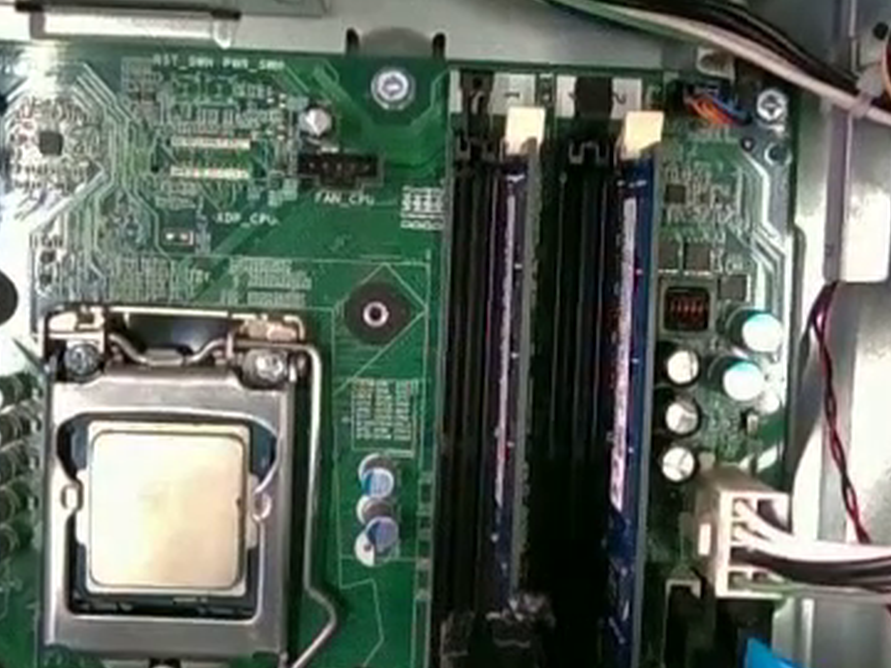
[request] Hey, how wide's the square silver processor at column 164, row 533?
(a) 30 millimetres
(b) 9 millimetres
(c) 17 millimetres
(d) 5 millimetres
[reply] a
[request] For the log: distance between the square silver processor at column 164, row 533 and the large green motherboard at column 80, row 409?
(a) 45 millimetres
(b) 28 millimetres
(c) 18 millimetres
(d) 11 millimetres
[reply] b
